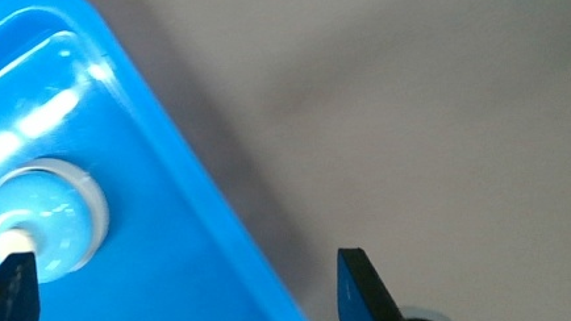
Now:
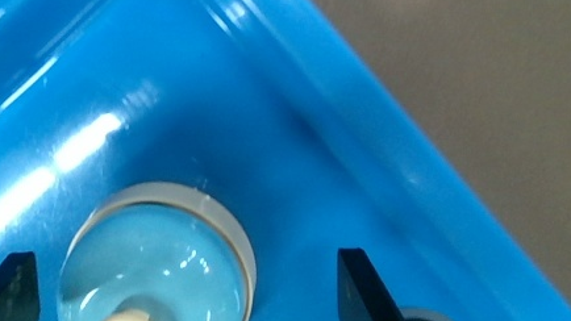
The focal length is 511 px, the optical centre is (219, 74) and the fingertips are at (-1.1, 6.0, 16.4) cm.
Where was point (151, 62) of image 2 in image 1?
[54, 88]
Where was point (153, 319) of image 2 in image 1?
[32, 235]
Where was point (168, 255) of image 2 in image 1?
[49, 201]
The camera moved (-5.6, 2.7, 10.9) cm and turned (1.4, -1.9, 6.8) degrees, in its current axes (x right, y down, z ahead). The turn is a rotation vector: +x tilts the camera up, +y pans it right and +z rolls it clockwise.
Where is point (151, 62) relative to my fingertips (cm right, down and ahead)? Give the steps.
Same point in image 1: (54, 88)
Lens distortion: small
Corrected for the turn = (54, 88) rotated by (-1.4, 1.9, -6.8) degrees = (76, 119)
Disparity in x = 76 - 151 = -75 px
Pixels from centre = 76 - 219 = -143 px
Depth = (focal length × move right - pixels from centre × move ahead) / disparity = (511 × (-5.6) - (-143) × 10.9) / (-75) = (-2861.6 - (-1558.7)) / (-75) = -1302.9 / (-75) = 17.4 cm
Right of the camera = (x - centre x) × depth / focal length = (151 - 219) × 17.4 / 511 = -2.3 cm
Down from the camera = (y - centre y) × depth / focal length = (62 - 74) × 17.4 / 511 = -0.4 cm
Offset = (right, down, depth) - fingertips = (-2.3, -0.4, 17.4) - (-1.1, 6.0, 16.4) = (-1.2, -6.4, 1.0) cm
Between the fingers? no
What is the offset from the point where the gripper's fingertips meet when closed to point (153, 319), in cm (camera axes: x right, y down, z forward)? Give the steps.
Same point in image 1: (32, 235)
Lens distortion: small
Corrected for the turn = (32, 235) rotated by (-1.4, 1.9, -6.8) degrees = (70, 267)
Disparity in x = 70 - 153 = -83 px
Pixels from centre = 70 - 219 = -149 px
Depth = (focal length × move right - pixels from centre × move ahead) / disparity = (511 × (-5.6) - (-149) × 10.9) / (-83) = (-2861.6 - (-1624.1)) / (-83) = -1237.5 / (-83) = 14.9 cm
Right of the camera = (x - centre x) × depth / focal length = (153 - 219) × 14.9 / 511 = -1.9 cm
Down from the camera = (y - centre y) × depth / focal length = (319 - 74) × 14.9 / 511 = 7.1 cm
Offset = (right, down, depth) - fingertips = (-1.9, 7.1, 14.9) - (-1.1, 6.0, 16.4) = (-0.8, 1.1, -1.5) cm
Between the fingers? maybe
